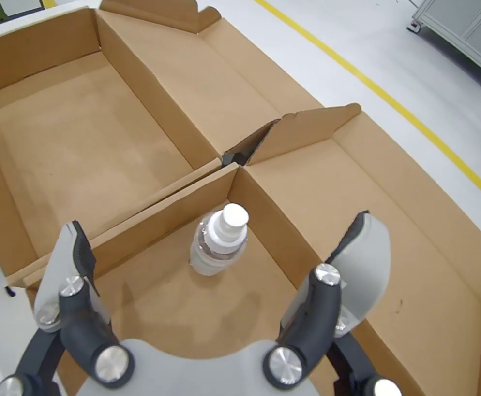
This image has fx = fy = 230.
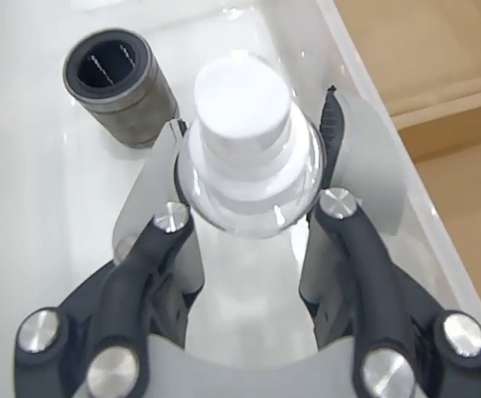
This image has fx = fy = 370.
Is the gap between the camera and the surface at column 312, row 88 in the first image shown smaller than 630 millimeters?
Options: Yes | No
No
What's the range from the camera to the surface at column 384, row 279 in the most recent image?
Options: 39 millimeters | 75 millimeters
75 millimeters
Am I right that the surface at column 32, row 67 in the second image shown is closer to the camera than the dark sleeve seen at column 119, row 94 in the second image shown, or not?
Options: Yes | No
No
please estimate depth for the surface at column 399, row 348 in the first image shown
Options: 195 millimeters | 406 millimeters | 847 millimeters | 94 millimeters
195 millimeters
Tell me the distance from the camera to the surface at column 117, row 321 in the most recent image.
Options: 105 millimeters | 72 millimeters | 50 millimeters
72 millimeters
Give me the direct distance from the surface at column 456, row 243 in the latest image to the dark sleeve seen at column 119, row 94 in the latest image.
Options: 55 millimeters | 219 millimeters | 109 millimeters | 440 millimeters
219 millimeters
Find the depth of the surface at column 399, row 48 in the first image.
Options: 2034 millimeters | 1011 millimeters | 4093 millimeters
2034 millimeters
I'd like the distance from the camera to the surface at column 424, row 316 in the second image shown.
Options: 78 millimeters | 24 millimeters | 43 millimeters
78 millimeters
